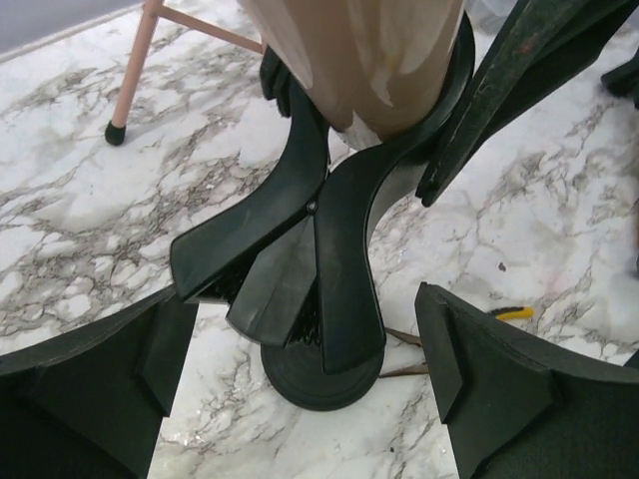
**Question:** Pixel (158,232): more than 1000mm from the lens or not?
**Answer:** no

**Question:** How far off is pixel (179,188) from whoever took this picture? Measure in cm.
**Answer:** 42.1cm

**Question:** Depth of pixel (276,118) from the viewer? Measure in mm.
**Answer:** 466mm

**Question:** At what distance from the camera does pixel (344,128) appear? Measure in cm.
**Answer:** 9.2cm

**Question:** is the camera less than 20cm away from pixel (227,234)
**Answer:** yes

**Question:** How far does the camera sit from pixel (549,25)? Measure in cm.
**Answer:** 7.8cm

